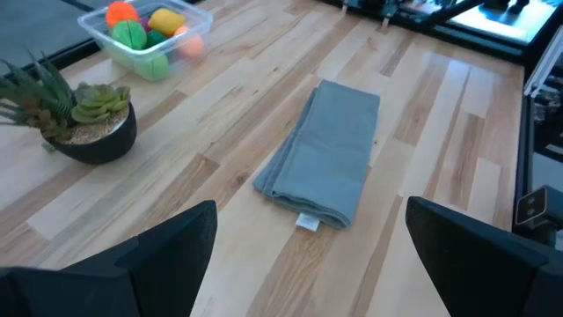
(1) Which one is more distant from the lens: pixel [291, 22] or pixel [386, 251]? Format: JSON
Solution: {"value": "pixel [291, 22]"}
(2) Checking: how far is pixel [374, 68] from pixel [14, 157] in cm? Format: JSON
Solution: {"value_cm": 59.3}
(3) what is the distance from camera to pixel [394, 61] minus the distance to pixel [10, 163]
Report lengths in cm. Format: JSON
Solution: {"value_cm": 21.4}
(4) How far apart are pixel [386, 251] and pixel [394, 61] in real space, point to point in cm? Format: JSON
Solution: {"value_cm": 41.4}
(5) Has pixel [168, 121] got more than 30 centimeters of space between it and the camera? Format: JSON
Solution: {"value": true}
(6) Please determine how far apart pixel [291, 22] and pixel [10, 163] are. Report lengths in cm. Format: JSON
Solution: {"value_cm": 57.1}
